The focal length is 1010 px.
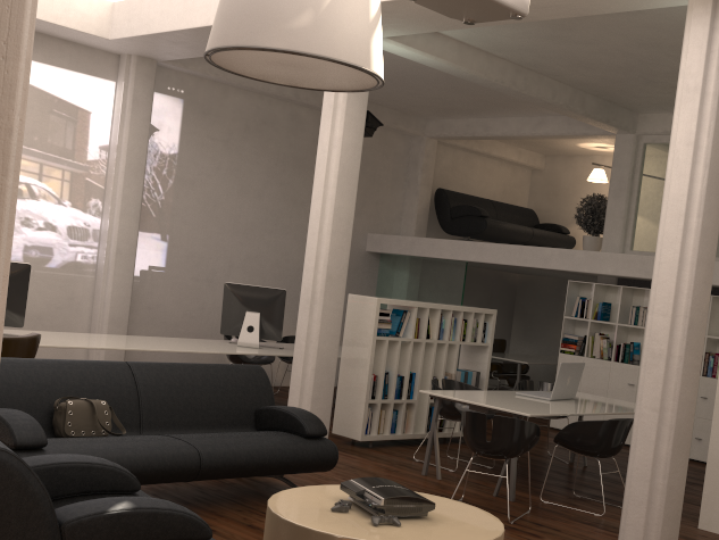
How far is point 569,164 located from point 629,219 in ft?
19.2

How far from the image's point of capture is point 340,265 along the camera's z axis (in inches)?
478

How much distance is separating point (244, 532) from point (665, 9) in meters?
6.87

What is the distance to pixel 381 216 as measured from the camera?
1966cm

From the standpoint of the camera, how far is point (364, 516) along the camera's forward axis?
21.7ft

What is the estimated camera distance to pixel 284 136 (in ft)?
58.8

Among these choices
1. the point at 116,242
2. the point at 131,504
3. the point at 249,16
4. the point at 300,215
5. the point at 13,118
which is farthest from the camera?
the point at 300,215

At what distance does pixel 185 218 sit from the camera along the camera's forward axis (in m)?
16.7

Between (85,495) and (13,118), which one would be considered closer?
(13,118)

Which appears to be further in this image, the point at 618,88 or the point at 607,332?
the point at 607,332

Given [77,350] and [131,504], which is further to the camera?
[77,350]

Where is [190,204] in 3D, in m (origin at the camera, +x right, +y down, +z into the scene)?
(-2.73, -1.06, 16.71)

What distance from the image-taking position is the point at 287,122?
17947mm

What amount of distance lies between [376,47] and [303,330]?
16.6 feet

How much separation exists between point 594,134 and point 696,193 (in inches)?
341

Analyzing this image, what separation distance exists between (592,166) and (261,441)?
47.3 ft

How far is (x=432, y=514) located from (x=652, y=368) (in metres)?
2.83

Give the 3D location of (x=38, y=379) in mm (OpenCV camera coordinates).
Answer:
(-2653, 910, 8552)

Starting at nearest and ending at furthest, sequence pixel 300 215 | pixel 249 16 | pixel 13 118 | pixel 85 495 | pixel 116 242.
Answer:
pixel 13 118 < pixel 85 495 < pixel 249 16 < pixel 116 242 < pixel 300 215

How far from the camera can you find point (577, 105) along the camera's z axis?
1517 cm

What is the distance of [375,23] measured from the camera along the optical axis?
766 cm

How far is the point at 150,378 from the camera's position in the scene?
930 cm

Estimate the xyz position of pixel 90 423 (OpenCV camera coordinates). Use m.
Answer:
(-2.22, 1.28, 8.50)
